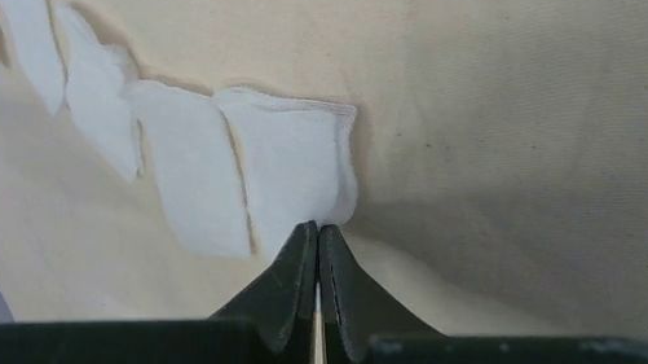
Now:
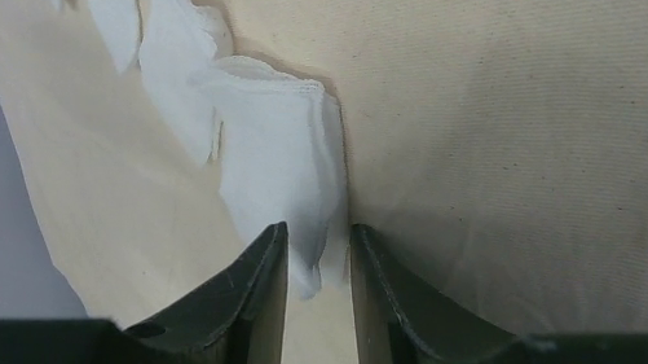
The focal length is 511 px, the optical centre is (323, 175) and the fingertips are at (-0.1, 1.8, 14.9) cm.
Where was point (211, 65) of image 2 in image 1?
[123, 90]
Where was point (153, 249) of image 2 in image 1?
[107, 277]
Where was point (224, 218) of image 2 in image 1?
[168, 232]
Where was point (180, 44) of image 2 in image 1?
[97, 79]
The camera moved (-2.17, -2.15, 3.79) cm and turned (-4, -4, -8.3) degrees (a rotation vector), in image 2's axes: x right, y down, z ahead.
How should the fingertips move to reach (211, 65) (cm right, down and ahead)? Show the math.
In image 1: (123, 90)
Lens distortion: small
Without the rotation = (123, 90) rotated by (4, 4, 8.3) degrees = (177, 30)
Disparity in y = 30 − 65 = -35 px
Pixels from centre = 30 − 175 = -145 px
Depth = (focal length × move down − pixels from centre × move ahead) / disparity = (511 × (-2.15) − (-145) × 3.79) / (-35) = (-1098.65 − (-549.55)) / (-35) = -549.1 / (-35) = 15.7 cm
Right of the camera = (x − centre x) × depth / focal length = (211 − 323) × 15.7 / 511 = -3.4 cm
Down from the camera = (y − centre y) × depth / focal length = (65 − 175) × 15.7 / 511 = -3.4 cm
From the fingertips = (right, down, depth) − fingertips = (-3.4, -3.4, 15.7) − (-0.1, 1.8, 14.9) = (-3.3, -5.2, 0.8) cm
Between the fingers? no
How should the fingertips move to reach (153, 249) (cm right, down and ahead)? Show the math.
In image 1: (107, 277)
Lens distortion: small
Without the rotation = (107, 277) rotated by (4, 4, 8.3) degrees = (140, 210)
Disparity in y = 210 − 249 = -39 px
Pixels from centre = 210 − 175 = 35 px
Depth = (focal length × move down − pixels from centre × move ahead) / disparity = (511 × (-2.15) − 35 × 3.79) / (-39) = (-1098.65 − 132.65) / (-39) = -1231.3 / (-39) = 31.6 cm
Right of the camera = (x − centre x) × depth / focal length = (153 − 323) × 31.6 / 511 = -10.5 cm
Down from the camera = (y − centre y) × depth / focal length = (249 − 175) × 31.6 / 511 = 4.6 cm
From the fingertips = (right, down, depth) − fingertips = (-10.5, 4.6, 31.6) − (-0.1, 1.8, 14.9) = (-10.4, 2.8, 16.7) cm
Between the fingers? no
